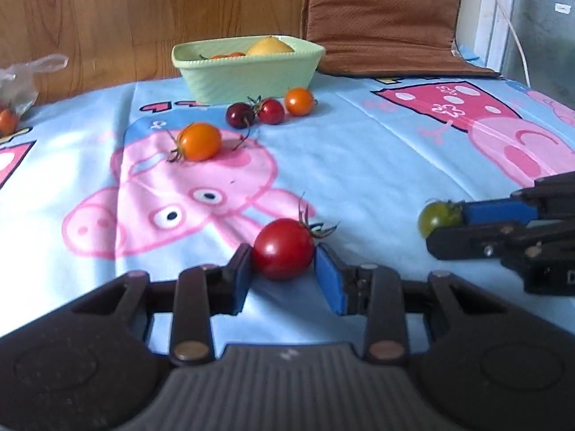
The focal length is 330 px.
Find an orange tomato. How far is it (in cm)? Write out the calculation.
Location: (299, 100)
Opposite edges: (285, 95), (312, 108)
Size in pixels = sqrt((312 - 285)**2 + (108 - 95)**2) = 30 px
Actual size ~ 2.8 cm
Distance from the camera = focal length * actual size / size in pixels = 330 * 2.8 / 30 = 30.8 cm
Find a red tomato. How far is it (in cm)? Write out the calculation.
Location: (284, 247)
Opposite edges: (253, 249), (314, 249)
Size in pixels = 314 - 253 = 61 px
Actual size ~ 2.7 cm
Distance from the camera = focal length * actual size / size in pixels = 330 * 2.7 / 61 = 14.6 cm
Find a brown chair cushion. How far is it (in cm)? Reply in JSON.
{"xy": [380, 6], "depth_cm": 54.0}
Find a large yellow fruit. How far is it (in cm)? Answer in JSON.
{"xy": [269, 44], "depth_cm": 35.2}
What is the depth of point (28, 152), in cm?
25.6
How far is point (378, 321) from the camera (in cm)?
7.0
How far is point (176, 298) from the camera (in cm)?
7.9
